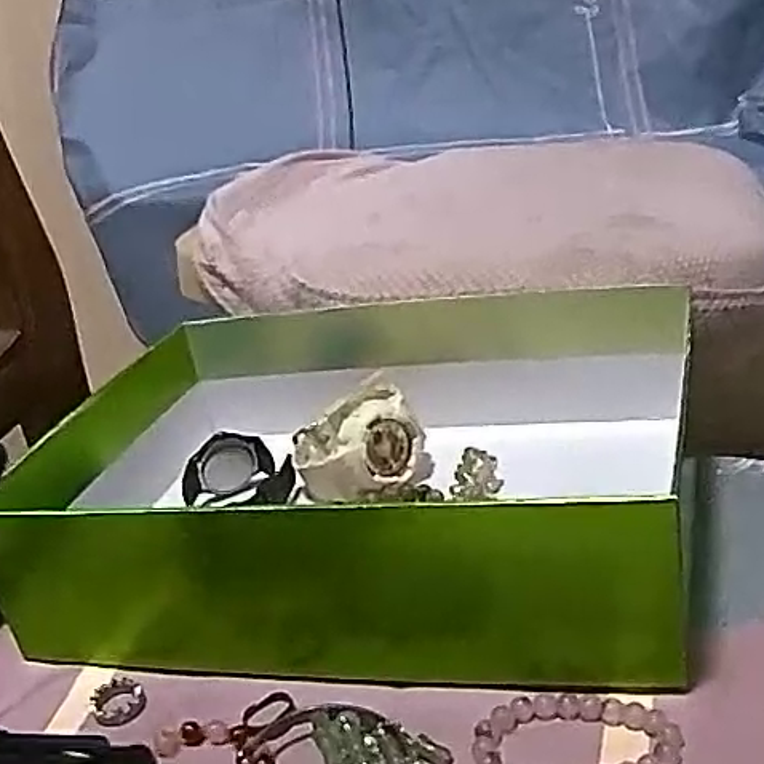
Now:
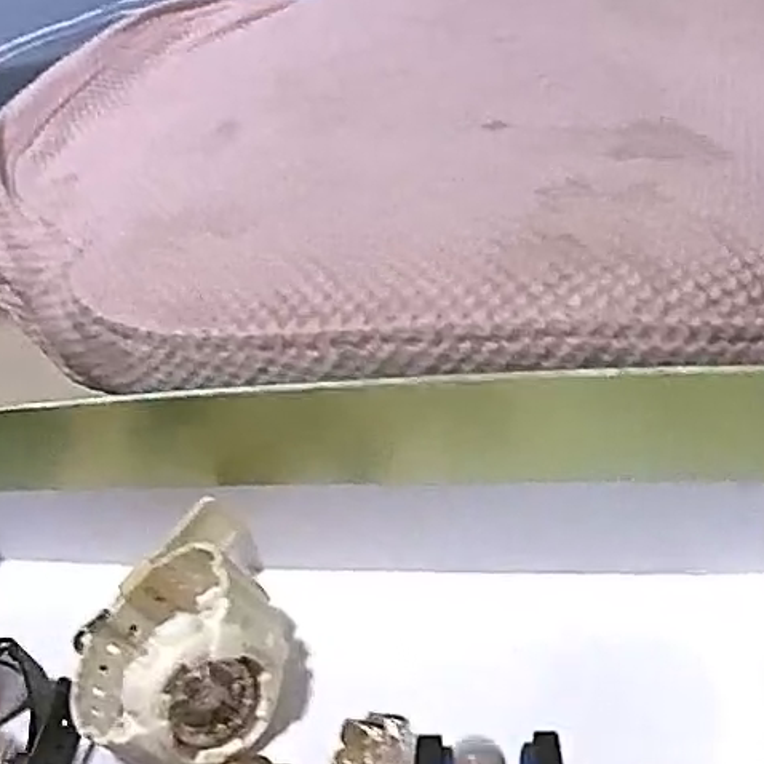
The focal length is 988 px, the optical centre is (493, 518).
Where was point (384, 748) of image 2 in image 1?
[481, 470]
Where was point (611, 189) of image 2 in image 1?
[607, 235]
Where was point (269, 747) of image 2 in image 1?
[413, 481]
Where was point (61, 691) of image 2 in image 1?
[286, 458]
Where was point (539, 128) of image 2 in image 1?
[567, 217]
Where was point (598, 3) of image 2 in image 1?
[603, 169]
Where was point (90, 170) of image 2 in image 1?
[283, 229]
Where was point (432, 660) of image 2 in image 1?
[504, 453]
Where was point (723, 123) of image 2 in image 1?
[672, 216]
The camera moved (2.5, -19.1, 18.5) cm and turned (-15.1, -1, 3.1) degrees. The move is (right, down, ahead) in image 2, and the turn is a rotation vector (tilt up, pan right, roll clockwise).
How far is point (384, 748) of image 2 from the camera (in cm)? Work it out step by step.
Match in image 1: (481, 470)
Lens distortion: small
Without the rotation = (481, 470) rotated by (15.1, 1, -3.1) degrees = (488, 200)
Parallax in y = 200 − 748 = -548 px
Pixels from centre = 200 − 518 = -318 px
Depth = (focal length × move down − pixels from centre × move ahead) / parallax = (988 × (-19.1) − (-318) × 18.5) / (-548) = (-18870.8 − (-5883)) / (-548) = -12987.8 / (-548) = 23.7 cm
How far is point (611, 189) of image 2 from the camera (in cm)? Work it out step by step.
Match in image 1: (607, 235)
Lens distortion: too large to triangulate
Depth ≈ 27.8 cm
